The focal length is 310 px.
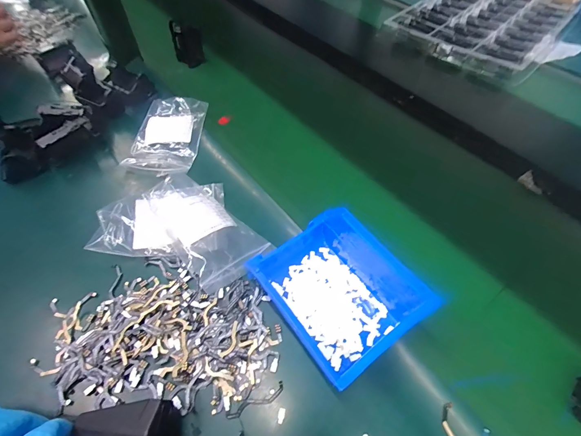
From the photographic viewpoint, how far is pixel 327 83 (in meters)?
0.819

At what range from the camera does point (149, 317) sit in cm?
30.6

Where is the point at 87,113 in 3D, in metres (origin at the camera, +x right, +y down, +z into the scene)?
(-0.296, -0.152, 0.447)

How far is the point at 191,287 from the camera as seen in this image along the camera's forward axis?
1.083 ft

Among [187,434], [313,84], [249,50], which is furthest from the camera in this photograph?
[313,84]

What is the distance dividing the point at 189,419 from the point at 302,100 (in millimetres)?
738

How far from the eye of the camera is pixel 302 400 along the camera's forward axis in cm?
27.0

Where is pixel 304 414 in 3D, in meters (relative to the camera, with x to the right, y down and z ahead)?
(0.012, 0.169, 0.264)

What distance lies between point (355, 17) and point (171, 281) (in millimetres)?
933

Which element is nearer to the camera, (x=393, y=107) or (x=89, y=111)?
(x=89, y=111)

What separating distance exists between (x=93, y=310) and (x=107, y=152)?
247 mm

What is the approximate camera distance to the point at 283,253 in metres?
0.322

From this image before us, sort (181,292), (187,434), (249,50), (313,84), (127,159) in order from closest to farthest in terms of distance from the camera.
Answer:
(187,434) → (181,292) → (127,159) → (249,50) → (313,84)

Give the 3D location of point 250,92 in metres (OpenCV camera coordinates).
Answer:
(-0.074, -0.232, 0.565)

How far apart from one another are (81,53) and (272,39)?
1.290 ft

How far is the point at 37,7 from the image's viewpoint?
78.7 cm

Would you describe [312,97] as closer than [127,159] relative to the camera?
No

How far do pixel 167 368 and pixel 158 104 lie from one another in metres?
0.402

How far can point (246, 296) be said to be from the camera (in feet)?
1.051

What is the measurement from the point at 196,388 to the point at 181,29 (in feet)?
1.977

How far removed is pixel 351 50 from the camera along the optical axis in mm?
958

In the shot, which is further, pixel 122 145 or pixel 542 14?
pixel 542 14

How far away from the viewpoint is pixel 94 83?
20.81 inches
